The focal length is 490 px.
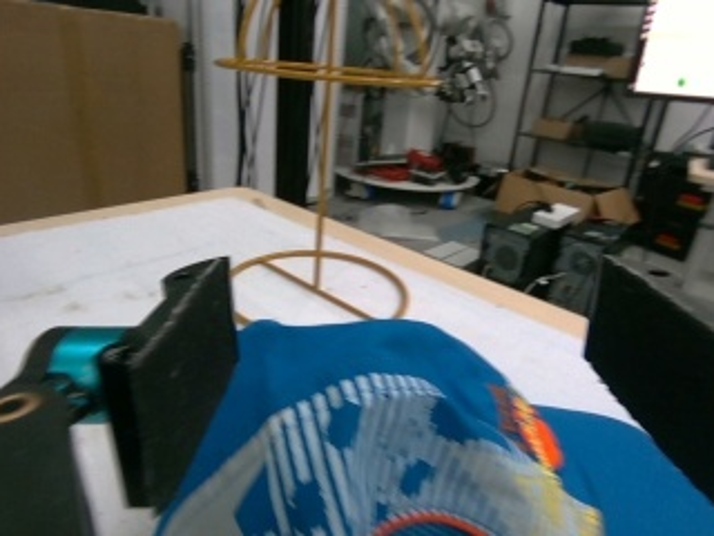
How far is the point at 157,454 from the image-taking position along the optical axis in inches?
2.69

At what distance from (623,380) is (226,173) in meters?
2.10

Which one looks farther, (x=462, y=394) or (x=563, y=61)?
(x=563, y=61)

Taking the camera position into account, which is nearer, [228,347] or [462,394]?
[228,347]

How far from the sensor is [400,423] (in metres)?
0.13

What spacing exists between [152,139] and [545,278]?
1541mm

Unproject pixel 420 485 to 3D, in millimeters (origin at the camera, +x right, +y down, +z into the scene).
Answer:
(18, 61, 135)

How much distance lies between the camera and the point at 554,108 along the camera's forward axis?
3.19 metres

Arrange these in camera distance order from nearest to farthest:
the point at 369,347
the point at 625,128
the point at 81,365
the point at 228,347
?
the point at 81,365 < the point at 228,347 < the point at 369,347 < the point at 625,128

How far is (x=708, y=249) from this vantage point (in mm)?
1519

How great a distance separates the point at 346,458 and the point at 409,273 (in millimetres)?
368

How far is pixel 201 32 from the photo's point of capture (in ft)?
5.87

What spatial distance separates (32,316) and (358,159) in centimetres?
287.9

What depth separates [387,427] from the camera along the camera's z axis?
0.410 feet

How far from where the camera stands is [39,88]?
1.57 meters

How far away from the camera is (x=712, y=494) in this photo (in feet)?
0.23

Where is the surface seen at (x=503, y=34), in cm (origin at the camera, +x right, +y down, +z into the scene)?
(98.5, -157.1, 324.1)

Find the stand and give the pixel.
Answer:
[324, 168]
